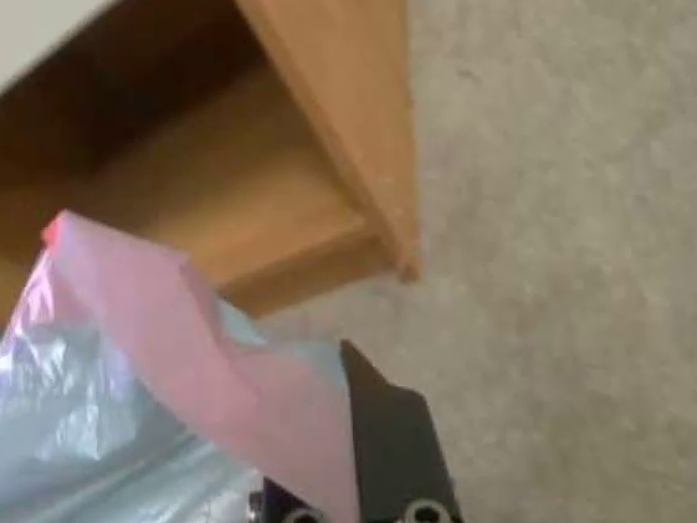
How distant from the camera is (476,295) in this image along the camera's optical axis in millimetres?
496

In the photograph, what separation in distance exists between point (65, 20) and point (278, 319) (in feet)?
0.935

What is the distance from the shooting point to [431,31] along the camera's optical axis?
646 mm

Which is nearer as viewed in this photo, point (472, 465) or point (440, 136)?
point (472, 465)

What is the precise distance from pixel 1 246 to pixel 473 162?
1.546 feet

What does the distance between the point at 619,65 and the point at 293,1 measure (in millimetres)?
284

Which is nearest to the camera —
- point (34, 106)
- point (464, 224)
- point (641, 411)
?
point (641, 411)

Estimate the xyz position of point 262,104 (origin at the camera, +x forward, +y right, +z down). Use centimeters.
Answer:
(61.8, -8.8, -11.8)

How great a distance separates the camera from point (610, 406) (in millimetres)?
416

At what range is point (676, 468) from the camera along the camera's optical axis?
0.385 m

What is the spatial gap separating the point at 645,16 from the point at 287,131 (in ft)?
1.027

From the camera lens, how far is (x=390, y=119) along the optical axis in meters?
0.544

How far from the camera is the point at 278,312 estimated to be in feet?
1.930

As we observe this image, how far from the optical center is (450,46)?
0.624 meters

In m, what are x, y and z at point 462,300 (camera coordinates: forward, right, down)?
(0.501, 0.091, 0.024)

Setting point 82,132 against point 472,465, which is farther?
point 82,132

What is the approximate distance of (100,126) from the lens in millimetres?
760

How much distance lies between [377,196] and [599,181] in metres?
0.172

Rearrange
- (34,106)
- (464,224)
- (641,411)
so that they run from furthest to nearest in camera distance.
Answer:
(34,106), (464,224), (641,411)

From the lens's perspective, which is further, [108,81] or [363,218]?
[108,81]

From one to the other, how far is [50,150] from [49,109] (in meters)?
0.041

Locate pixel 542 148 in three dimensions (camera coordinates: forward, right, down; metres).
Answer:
(0.526, 0.160, -0.069)

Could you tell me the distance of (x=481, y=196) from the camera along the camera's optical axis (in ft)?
1.752
